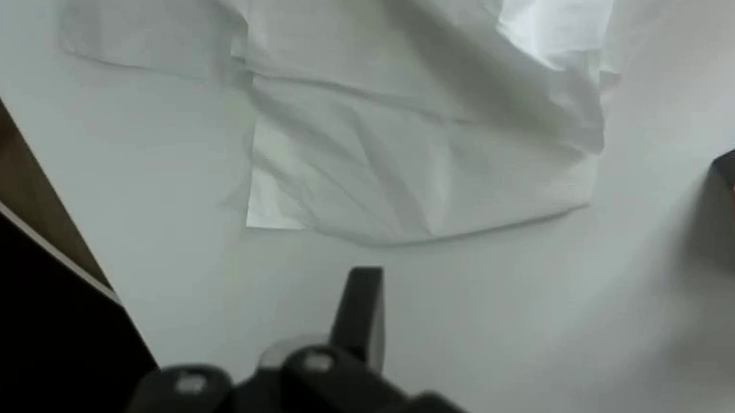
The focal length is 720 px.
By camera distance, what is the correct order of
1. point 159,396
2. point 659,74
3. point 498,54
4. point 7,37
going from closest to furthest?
1. point 159,396
2. point 498,54
3. point 659,74
4. point 7,37

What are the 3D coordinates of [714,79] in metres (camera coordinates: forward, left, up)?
(0.403, -0.203, 0.075)

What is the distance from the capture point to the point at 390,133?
44.2 centimetres

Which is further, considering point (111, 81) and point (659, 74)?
point (111, 81)

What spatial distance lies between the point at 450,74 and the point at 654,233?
6.83 inches

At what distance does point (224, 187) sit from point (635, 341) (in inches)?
12.10

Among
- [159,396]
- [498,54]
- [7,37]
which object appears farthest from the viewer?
[7,37]

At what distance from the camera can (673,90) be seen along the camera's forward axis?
16.11 inches

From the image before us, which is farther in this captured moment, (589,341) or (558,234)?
(589,341)

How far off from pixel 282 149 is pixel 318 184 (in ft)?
0.105

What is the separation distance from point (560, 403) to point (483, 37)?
1.020ft

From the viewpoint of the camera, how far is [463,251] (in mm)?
481

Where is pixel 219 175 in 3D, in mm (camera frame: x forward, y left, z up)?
(480, 95, 20)

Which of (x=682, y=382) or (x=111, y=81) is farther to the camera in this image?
(x=682, y=382)

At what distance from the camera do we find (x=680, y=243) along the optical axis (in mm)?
456

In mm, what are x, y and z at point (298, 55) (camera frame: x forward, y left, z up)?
(424, 39, 88)

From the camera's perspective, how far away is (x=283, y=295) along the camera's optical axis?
0.522 meters

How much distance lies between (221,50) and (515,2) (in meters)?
0.180

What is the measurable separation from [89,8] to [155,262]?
17.8 centimetres

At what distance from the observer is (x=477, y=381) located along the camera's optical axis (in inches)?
21.09

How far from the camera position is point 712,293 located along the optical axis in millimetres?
472

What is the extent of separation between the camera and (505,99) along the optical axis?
418 mm

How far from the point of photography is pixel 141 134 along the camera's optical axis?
47.4 centimetres
